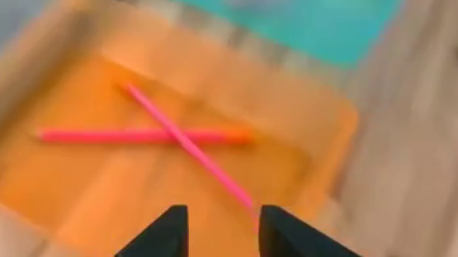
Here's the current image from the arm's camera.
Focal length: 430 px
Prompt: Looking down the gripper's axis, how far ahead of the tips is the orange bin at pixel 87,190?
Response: The orange bin is 20.2 cm ahead.

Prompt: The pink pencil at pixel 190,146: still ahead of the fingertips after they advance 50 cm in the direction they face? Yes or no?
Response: No.

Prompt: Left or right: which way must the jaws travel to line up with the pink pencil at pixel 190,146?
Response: Left, I think.

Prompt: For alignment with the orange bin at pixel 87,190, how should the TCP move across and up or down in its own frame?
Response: The gripper should go 9.1 cm left and 8.4 cm down.

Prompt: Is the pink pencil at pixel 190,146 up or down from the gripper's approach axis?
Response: It's down in the gripper's frame.

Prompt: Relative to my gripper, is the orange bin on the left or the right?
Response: Left, that's it.

